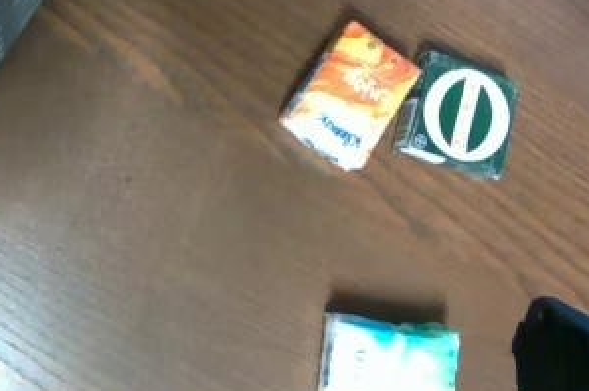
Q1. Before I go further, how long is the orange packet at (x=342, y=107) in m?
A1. approximately 0.07 m

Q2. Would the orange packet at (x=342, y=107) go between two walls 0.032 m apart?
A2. no

